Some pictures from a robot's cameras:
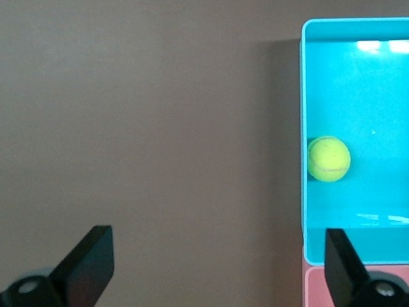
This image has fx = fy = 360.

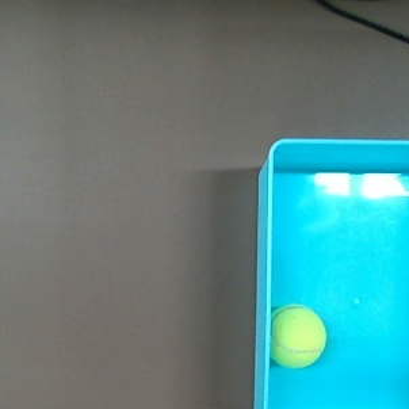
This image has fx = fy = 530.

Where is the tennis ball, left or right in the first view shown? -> right
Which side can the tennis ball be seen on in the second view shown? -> right
